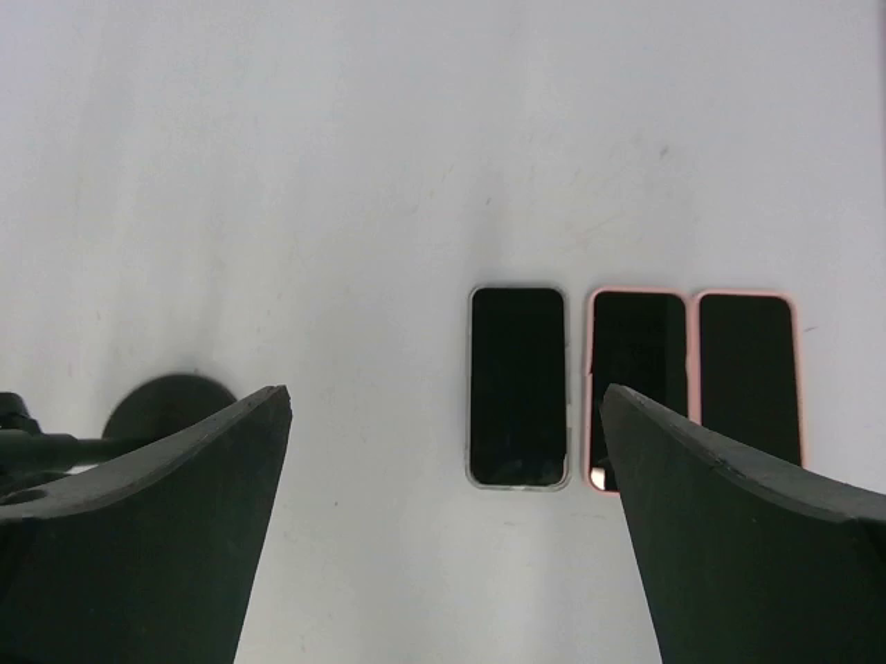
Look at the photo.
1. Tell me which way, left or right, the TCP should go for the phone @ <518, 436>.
right
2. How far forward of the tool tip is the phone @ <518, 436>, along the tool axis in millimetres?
about 111 mm
